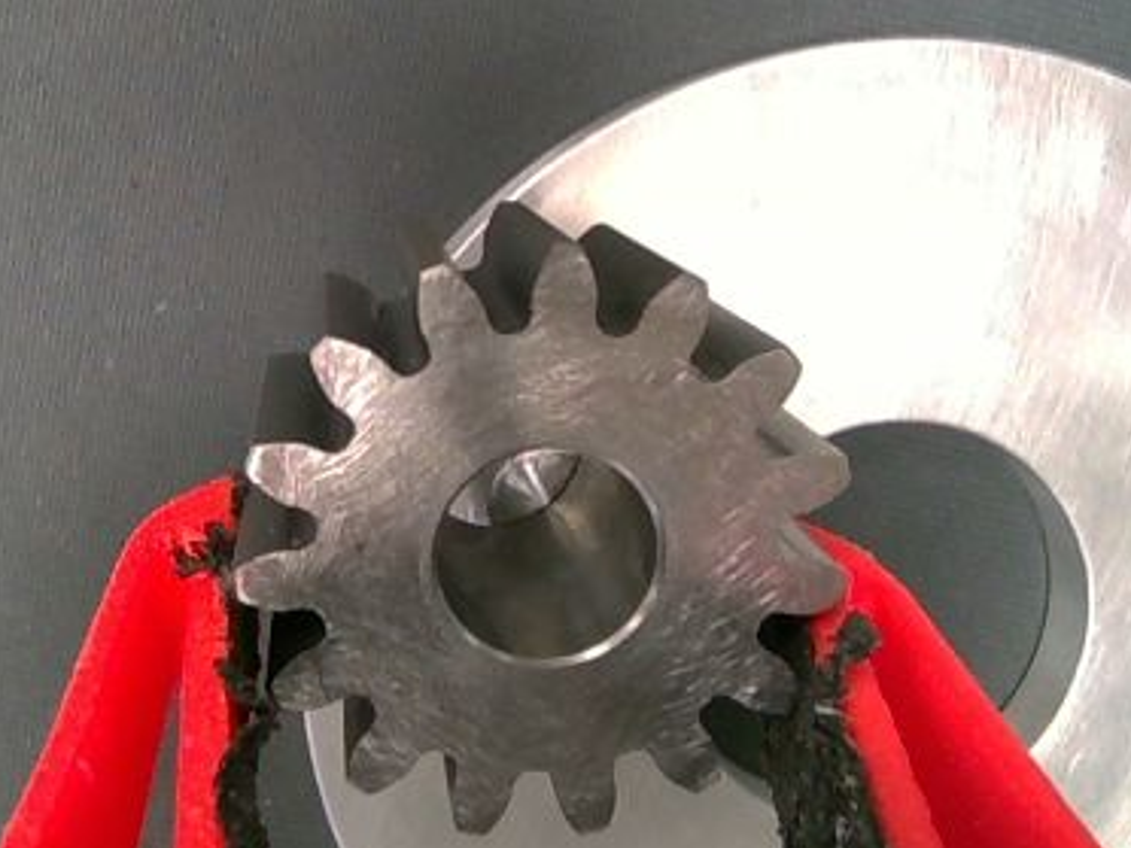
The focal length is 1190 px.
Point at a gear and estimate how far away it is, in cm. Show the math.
Position in the image: (469, 451)
Endpoints: (427, 752), (660, 260)
Size in the image = sqrt((660 - 427)^2 + (752 - 260)^2) = 544 px
True size: about 3.7 cm
Distance from the camera = focal length * true size / size in the image = 1190 * 3.7 / 544 = 8.1 cm
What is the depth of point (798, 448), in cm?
7.8
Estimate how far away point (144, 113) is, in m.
0.127
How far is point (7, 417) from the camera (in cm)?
13.0
